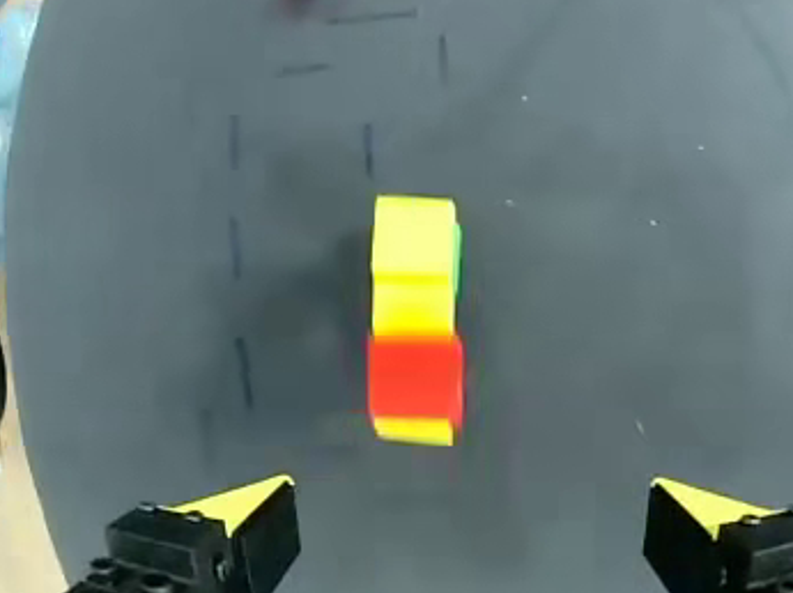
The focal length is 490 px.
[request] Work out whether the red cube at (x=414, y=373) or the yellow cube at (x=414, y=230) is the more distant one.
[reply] The yellow cube
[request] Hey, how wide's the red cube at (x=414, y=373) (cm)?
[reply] Approx. 3.1 cm
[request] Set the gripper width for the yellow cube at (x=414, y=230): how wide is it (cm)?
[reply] Approx. 3.2 cm
